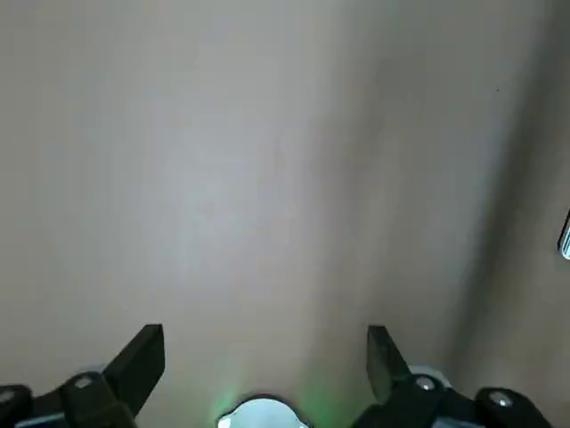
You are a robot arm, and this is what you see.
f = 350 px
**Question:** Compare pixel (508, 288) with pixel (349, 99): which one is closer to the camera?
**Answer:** Pixel (349, 99)

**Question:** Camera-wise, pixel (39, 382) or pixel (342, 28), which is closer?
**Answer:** Pixel (342, 28)

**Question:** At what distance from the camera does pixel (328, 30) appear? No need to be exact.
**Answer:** 516 millimetres

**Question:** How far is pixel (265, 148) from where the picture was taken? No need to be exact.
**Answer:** 562 millimetres

